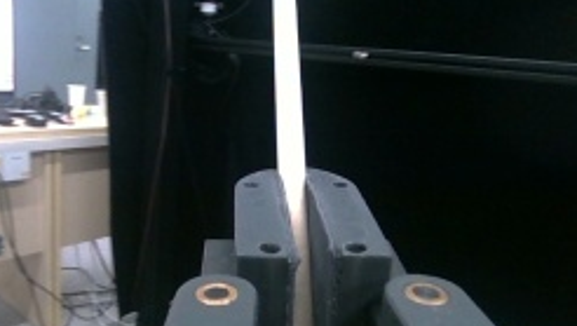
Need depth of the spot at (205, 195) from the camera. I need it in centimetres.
Around 163.2 centimetres
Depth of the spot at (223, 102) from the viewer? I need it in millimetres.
Around 1583 millimetres
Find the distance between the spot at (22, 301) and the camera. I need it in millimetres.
Around 1749 millimetres
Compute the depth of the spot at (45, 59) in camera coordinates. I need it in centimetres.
Around 440.8 centimetres
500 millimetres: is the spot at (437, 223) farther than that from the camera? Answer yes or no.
Yes
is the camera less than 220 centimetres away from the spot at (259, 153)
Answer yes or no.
Yes
